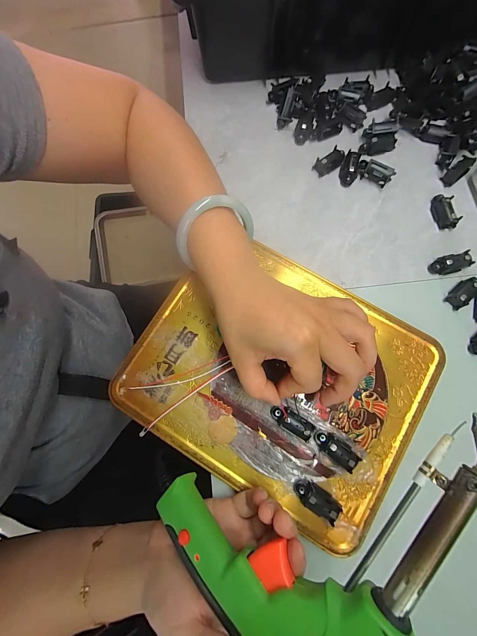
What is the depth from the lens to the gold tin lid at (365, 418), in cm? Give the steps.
Edge pixels: (161, 306), (402, 460)
True size across the line of sight ≈ 24.2 cm
Size in the image = √((402 - 161)² + (460 - 306)²) = 286 px
Focal length ≈ 280 px
Depth = focal length × true size / size in the image = 280 × 24.2 / 286 = 23.7 cm
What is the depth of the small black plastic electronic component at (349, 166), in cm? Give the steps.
Edge pixels: (352, 151), (346, 187)
True size across the line of sight ≈ 3.8 cm
Size in the image = √((352 - 346)² + (187 - 151)²) = 36 px
Depth = focal length × true size / size in the image = 280 × 3.8 / 36 = 29.6 cm
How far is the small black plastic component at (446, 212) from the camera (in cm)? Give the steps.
Edge pixels: (437, 194), (452, 229)
True size across the line of sight ≈ 3.7 cm
Size in the image = √((452 - 437)² + (229 - 194)²) = 38 px
Depth = focal length × true size / size in the image = 280 × 3.7 / 38 = 27.3 cm
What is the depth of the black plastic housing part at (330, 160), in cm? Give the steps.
Edge pixels: (312, 170), (343, 150)
True size across the line of sight ≈ 3.9 cm
Size in the image = √((343 - 312)² + (170 - 150)²) = 37 px
Depth = focal length × true size / size in the image = 280 × 3.9 / 37 = 29.5 cm
